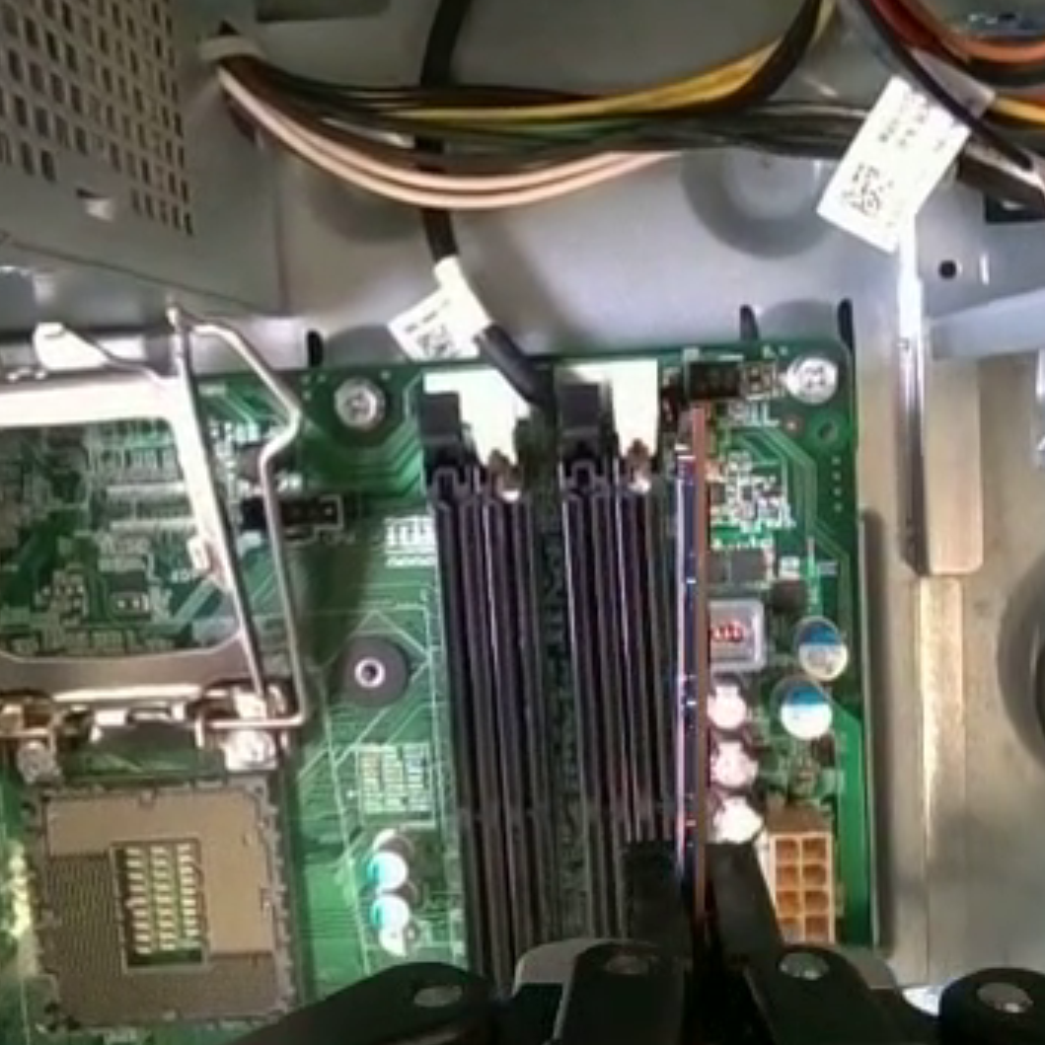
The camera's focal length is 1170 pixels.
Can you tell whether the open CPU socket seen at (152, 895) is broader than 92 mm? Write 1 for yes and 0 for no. 0
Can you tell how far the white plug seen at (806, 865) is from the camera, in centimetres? 18.4
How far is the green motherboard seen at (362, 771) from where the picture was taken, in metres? 0.192
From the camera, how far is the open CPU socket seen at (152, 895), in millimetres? 193
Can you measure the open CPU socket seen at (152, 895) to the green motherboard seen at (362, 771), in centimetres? 4.1
